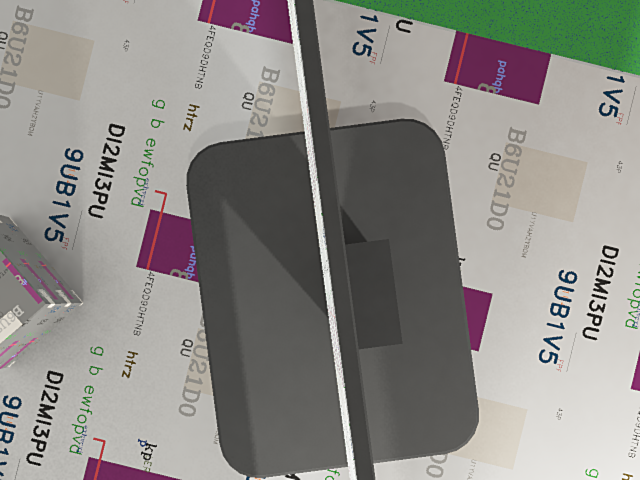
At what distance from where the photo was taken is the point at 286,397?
4.456 feet

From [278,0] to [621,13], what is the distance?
916 millimetres

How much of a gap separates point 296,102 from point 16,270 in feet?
0.878

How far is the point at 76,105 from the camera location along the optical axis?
1.372 m

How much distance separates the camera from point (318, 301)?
1360mm

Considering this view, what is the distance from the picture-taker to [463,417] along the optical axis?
135.8 cm

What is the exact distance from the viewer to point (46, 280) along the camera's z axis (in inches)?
50.11

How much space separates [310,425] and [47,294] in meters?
0.224

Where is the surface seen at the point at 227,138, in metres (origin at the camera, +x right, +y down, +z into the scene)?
(-0.061, -0.066, 1.372)

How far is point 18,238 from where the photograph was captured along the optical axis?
4.316ft

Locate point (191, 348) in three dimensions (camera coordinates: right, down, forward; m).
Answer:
(-0.084, 0.071, 1.369)

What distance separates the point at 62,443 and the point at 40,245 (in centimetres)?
13.0

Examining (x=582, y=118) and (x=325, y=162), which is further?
(x=582, y=118)

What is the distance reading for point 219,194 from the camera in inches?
53.60

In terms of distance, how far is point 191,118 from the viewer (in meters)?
1.373
